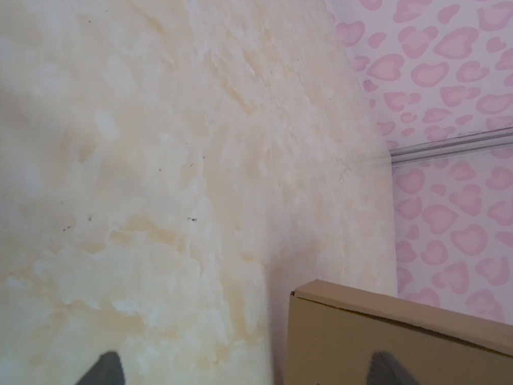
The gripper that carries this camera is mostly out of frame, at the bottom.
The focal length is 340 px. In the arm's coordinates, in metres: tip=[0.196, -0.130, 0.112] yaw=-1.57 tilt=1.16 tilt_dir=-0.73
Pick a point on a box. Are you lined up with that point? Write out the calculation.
Box: pixel (329, 374)
Spot straight below the gripper: (31, 342)
Offset right in the picture ≈ 0.189 m
Offset up in the picture ≈ -0.038 m
Picture right, in the arm's axes = (cos(yaw), sin(yaw)) = (cos(-1.57), sin(-1.57)) = (0.001, -1.000)
Picture up, in the arm's axes = (-sin(yaw), cos(yaw)) = (1.000, 0.001)
Move = offset right × picture right + offset up × picture up = 0.189 × (0.001, -1.000) + (-0.038) × (1.000, 0.001) = (-0.038, -0.189) m
Target = tip + move = (0.196, -0.130) + (-0.038, -0.189) = (0.158, -0.319) m
Length of the move = √((-0.038)² + (-0.189)²) = 0.193 m
Lined up (within 0.02 m)? 0.193 ≥ 0.02, so no
